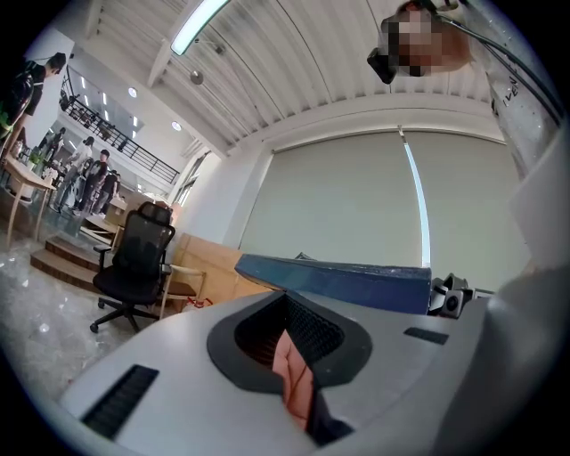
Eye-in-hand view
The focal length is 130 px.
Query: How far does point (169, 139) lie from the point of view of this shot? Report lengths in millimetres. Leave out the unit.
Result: 4656
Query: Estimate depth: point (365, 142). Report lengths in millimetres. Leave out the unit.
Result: 1169
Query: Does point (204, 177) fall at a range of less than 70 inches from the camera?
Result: No
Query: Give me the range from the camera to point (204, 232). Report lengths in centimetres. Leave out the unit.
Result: 165.3
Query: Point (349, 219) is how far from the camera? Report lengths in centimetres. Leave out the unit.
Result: 100.8
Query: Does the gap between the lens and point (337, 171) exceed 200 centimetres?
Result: No
